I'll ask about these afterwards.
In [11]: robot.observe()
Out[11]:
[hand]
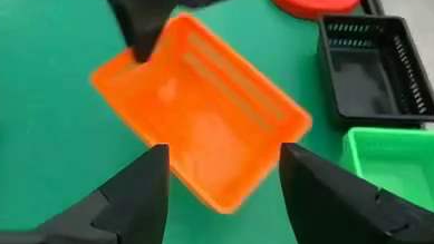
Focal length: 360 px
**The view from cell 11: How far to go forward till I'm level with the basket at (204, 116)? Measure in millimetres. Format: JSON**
{"estimate_mm": 234}

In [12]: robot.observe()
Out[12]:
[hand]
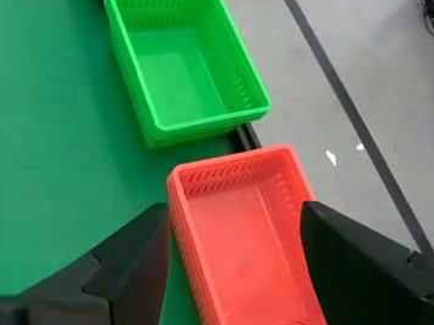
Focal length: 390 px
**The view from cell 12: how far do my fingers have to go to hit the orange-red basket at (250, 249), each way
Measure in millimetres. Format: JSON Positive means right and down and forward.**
{"right_mm": 36, "down_mm": 147, "forward_mm": 197}

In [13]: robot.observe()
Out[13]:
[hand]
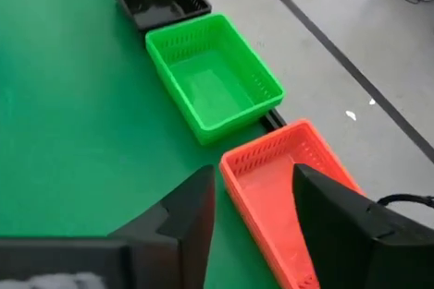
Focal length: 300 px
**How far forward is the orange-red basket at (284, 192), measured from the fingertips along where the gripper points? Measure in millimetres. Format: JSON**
{"estimate_mm": 201}

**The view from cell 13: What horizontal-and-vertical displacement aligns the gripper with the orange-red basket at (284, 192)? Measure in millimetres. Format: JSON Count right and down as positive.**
{"right_mm": 58, "down_mm": 138}

